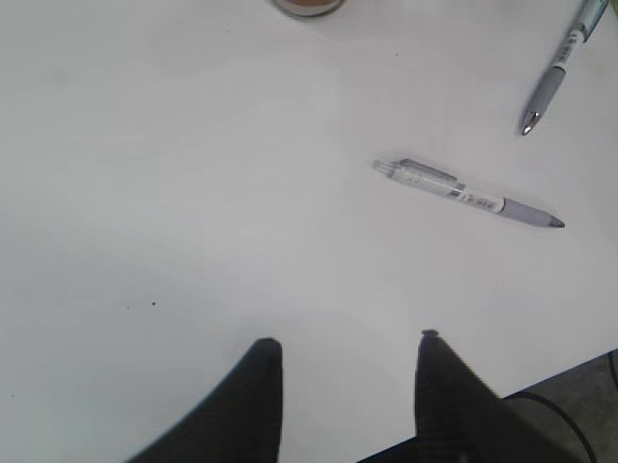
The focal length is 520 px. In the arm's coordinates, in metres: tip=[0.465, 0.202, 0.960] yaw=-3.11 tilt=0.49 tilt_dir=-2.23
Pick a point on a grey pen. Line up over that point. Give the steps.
Grey pen: pixel (469, 196)
Spot straight below the gripper: (237, 294)
Offset right in the picture ≈ 0.150 m
Offset up in the picture ≈ 0.062 m
Picture right, in the arm's axes = (cos(yaw), sin(yaw)) = (cos(-3.11), sin(-3.11)) = (-1.000, -0.032)
Picture up, in the arm's axes = (-sin(yaw), cos(yaw)) = (0.032, -1.000)
Move = offset right * picture right + offset up * picture up = 0.150 * (-1.000, -0.032) + 0.062 * (0.032, -1.000) = (-0.148, -0.067) m
Target = tip + move = (0.465, 0.202) + (-0.148, -0.067) = (0.317, 0.135) m
Distance to move = sqrt((-0.148)^2 + (-0.067)^2) = 0.162 m
Already lined up (within 0.02 m)? 0.162 >= 0.02, so no
